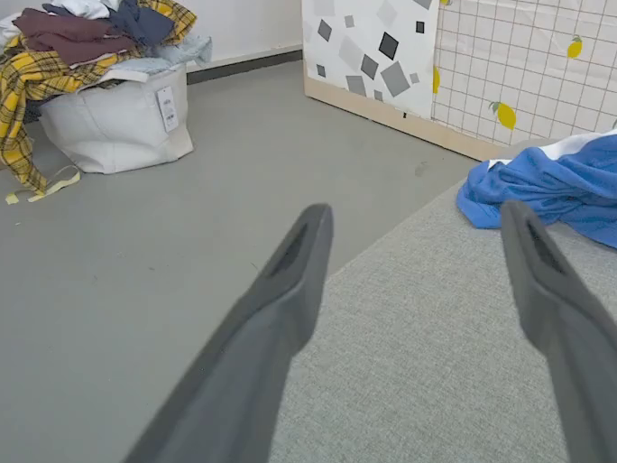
**Question:** Please give distance of point x=220, y=218 from the garment at x=616, y=189. [meters] Tell me briefly.
**Answer:** The direct distance between point x=220, y=218 and the garment at x=616, y=189 works out to 0.918 meters.

**Question:** Please give distance of point x=300, y=132 from point x=332, y=387. [meters] Tell me briefly.
**Answer:** The direct distance between point x=300, y=132 and point x=332, y=387 works out to 1.259 meters.

**Question:** Please give distance of point x=443, y=90 from point x=385, y=123. [meters] Tell me briefly.
**Answer:** The direct distance between point x=443, y=90 and point x=385, y=123 works out to 0.269 meters.

**Question:** Please give distance of point x=30, y=193 from point x=115, y=232. [meters] Tell me briefly.
**Answer:** The direct distance between point x=30, y=193 and point x=115, y=232 works out to 0.331 meters.

**Question:** Looking at this photo, what's the depth of point x=332, y=387? [meters] Tell me briefly.
**Answer:** Along the camera's viewing axis, point x=332, y=387 is 0.269 meters out.

**Question:** What distance is the garment at x=616, y=189 from the camera at? [meters] Tell me briefly.
**Answer:** Relative to the camera, the garment at x=616, y=189 sits at a depth of 0.295 meters.

